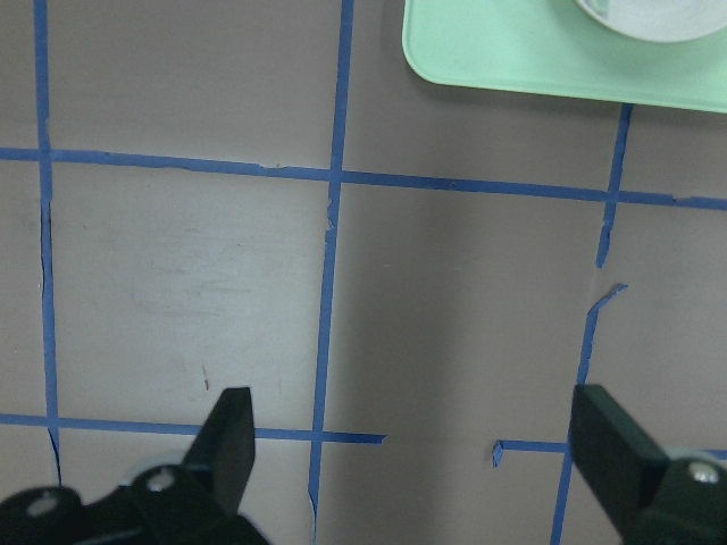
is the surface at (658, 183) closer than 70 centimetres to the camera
Yes.

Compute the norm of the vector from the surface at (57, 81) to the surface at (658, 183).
About 50.4 centimetres.

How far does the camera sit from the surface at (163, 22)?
About 41.6 centimetres.

